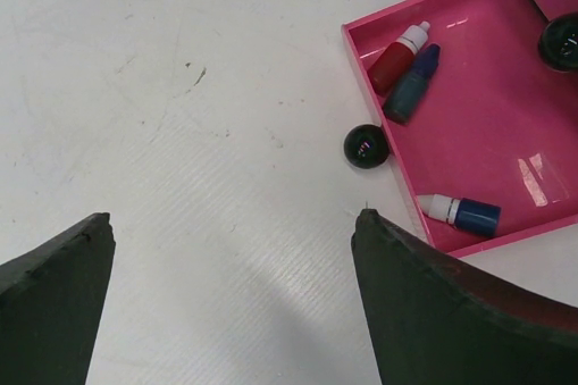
If a spotlight crossed the photo starting at the left edge, would it light the ribbed white cap at x=415, y=36 before or after lighting the centre?

after

Using clock directions with 12 straight ahead, is the shallow glossy pink plastic drawer at x=511, y=143 nearer 9 o'clock or 3 o'clock for someone behind the camera facing the same way?

3 o'clock

Which way should the ribbed white cap at x=415, y=36 slide to get farther from the centre of the photo, left or right?

right

